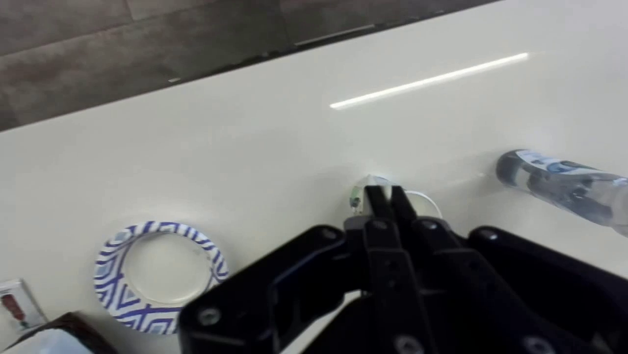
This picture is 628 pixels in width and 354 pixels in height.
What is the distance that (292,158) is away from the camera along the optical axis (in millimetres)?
449

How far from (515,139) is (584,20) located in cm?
16.6

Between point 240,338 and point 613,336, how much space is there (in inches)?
3.56

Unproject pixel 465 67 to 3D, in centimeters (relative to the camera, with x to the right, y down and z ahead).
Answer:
(18.7, -13.9, 45.1)

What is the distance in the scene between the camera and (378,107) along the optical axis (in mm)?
448

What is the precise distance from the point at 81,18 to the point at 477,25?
3.752 ft

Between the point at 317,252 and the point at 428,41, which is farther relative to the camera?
the point at 428,41

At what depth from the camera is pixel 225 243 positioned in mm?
467

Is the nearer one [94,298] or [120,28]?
[94,298]

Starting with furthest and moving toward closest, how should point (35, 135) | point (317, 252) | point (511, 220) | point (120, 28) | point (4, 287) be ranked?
point (120, 28) > point (511, 220) > point (4, 287) > point (35, 135) > point (317, 252)

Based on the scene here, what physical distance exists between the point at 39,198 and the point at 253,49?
896 millimetres

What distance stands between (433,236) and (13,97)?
1412 millimetres

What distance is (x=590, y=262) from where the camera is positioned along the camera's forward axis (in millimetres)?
569

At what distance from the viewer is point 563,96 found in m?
0.481

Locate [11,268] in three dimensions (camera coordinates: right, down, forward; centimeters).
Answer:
(-36.8, 10.8, 43.5)

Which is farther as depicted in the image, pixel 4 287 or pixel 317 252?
pixel 4 287

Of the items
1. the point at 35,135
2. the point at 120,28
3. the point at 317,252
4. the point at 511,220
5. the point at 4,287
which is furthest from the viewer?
the point at 120,28

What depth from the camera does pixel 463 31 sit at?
0.438 meters

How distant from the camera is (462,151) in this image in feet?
1.580

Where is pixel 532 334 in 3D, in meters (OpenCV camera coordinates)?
(0.043, 0.031, 0.072)

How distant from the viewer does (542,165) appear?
0.420m

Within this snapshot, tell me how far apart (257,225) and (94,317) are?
0.800 ft

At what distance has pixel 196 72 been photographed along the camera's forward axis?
117.5 centimetres
